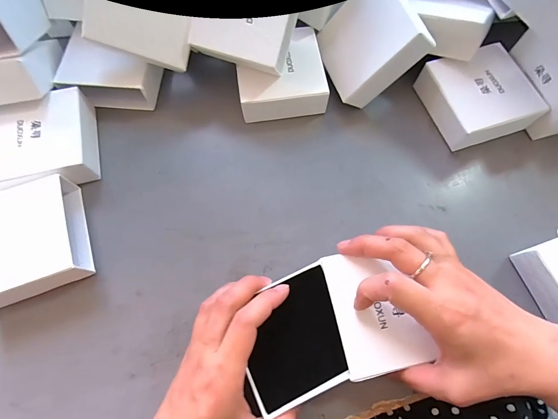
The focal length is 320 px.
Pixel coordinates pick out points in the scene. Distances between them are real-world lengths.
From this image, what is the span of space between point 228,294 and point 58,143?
0.228m

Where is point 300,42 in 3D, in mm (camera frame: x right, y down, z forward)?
(23, -182, 344)

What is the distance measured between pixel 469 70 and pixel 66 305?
0.457 m

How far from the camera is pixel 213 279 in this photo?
0.955ft

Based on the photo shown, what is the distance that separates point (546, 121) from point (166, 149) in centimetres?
39.5

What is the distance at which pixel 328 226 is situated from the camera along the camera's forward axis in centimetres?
31.3

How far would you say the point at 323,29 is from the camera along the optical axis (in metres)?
0.349

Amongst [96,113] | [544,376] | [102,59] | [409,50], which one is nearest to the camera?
[544,376]

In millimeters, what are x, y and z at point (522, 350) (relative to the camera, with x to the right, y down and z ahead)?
(156, 90, 202)

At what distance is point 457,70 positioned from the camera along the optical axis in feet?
1.072

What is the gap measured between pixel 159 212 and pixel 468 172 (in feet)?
1.067

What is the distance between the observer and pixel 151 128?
1.149ft

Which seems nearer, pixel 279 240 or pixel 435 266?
pixel 435 266

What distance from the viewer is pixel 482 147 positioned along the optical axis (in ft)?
1.124

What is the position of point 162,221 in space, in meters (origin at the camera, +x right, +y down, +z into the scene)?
(-0.112, 0.011, 0.305)

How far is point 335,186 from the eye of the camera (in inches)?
12.78

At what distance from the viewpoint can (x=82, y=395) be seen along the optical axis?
0.262 meters

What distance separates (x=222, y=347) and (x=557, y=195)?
357 millimetres

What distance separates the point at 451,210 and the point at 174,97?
12.87 inches

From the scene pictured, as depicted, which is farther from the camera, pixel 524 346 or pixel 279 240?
pixel 279 240

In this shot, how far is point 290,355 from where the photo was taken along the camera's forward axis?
0.253 m

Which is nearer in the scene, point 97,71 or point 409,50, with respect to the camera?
point 409,50

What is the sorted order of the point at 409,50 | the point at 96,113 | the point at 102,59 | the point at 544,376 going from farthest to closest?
the point at 96,113, the point at 102,59, the point at 409,50, the point at 544,376
